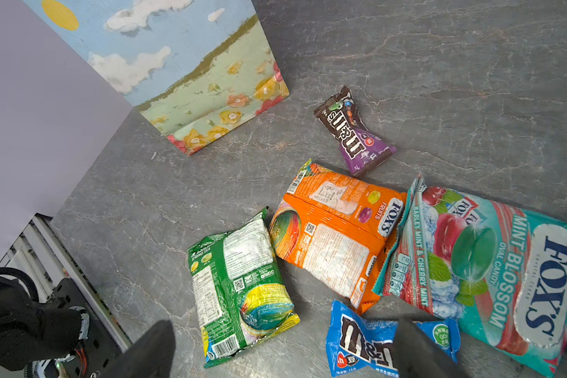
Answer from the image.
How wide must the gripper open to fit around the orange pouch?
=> 13.5 cm
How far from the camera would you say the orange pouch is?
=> 29.4 cm
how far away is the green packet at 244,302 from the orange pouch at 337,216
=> 13.9 cm
